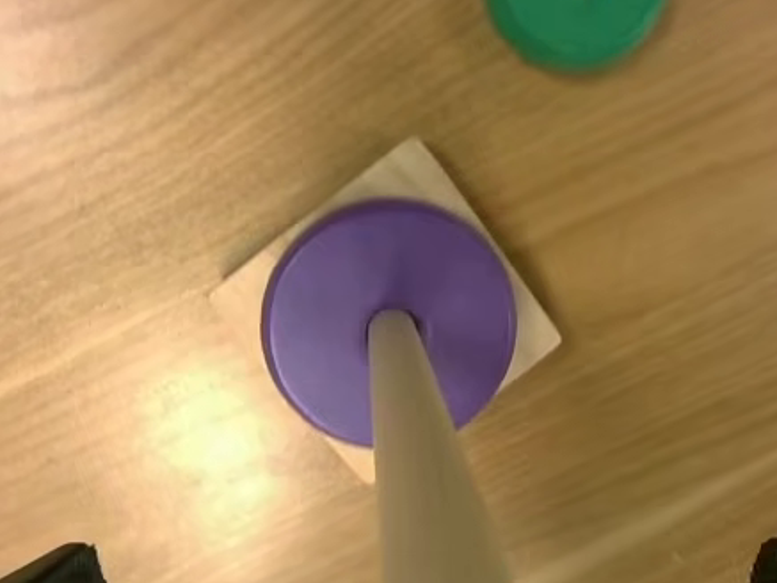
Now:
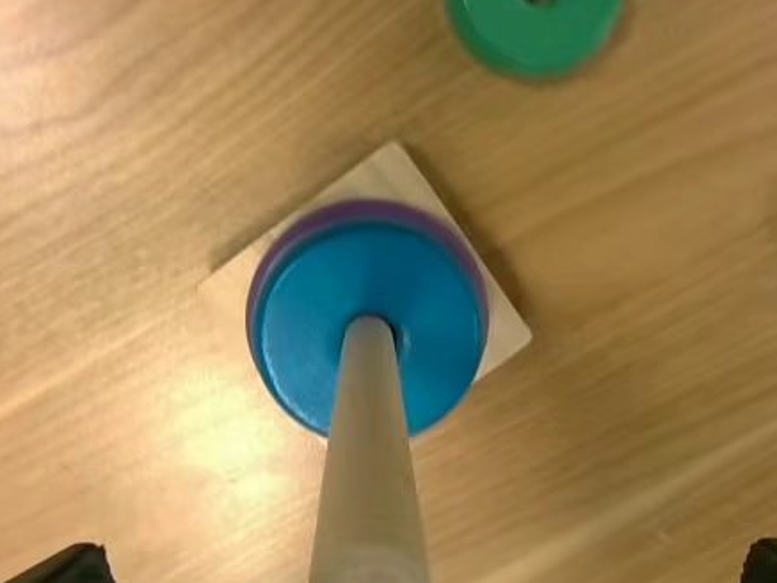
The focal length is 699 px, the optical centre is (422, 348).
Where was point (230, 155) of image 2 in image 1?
[246, 136]
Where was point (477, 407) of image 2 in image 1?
[490, 416]
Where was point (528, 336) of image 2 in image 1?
[557, 341]
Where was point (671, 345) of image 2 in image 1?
[695, 358]
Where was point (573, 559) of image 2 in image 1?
[583, 577]
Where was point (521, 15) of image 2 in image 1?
[562, 3]
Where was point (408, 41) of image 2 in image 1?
[439, 26]
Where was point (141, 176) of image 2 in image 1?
[150, 154]
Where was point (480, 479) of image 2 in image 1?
[491, 490]
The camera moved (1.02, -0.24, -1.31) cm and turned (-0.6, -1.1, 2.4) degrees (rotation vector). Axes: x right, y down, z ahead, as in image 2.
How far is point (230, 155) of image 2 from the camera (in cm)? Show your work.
In image 1: (246, 136)
Lens distortion: small
With the camera's turn undone = (246, 136) rotated by (0.6, 1.1, -2.4) degrees = (251, 136)
Shift in x = 251 - 230 = 21 px
Pixels from centre = 251 - 422 = -171 px
Depth = (focal length * move right - pixels from centre * move ahead) / shift = (699 * 1.02 - (-171) * (-1.31)) / 21 = (712.98 - 224.01) / 21 = 488.97 / 21 = 23.3 cm
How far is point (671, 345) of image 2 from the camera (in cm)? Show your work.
In image 1: (695, 358)
Lens distortion: small
With the camera's turn undone = (695, 358) rotated by (0.6, 1.1, -2.4) degrees = (711, 339)
Shift in x = 711 - 671 = 40 px
Pixels from centre = 711 - 422 = 289 px
Depth = (focal length * move right - pixels from centre * move ahead) / shift = (699 * 1.02 - 289 * (-1.31)) / 40 = (712.98 - (-378.59)) / 40 = 1091.57 / 40 = 27.3 cm
